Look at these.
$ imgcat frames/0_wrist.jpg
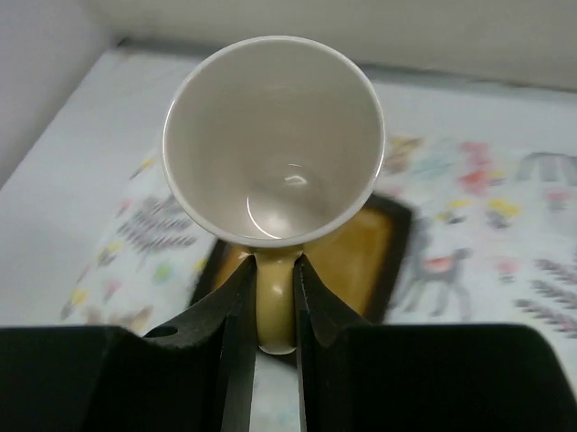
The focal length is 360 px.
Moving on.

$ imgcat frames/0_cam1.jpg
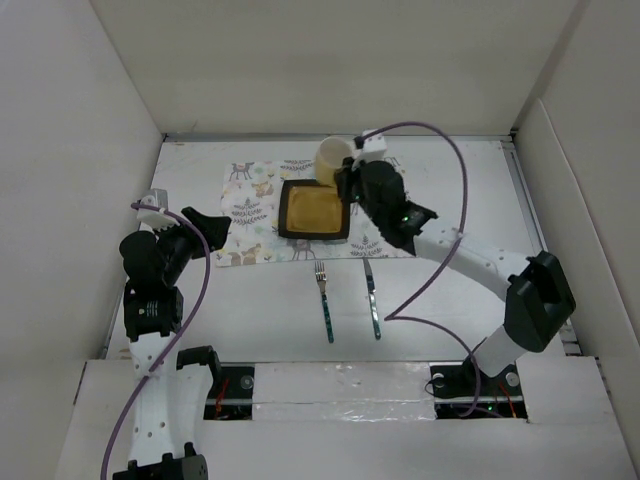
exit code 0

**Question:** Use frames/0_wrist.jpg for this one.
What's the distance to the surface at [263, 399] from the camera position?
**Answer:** 341 mm.

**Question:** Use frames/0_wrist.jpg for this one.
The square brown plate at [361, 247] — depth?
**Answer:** 382 mm.

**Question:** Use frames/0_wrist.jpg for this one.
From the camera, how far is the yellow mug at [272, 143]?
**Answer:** 172 mm.

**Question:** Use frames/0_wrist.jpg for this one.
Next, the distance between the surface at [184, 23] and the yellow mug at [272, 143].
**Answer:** 521 mm.

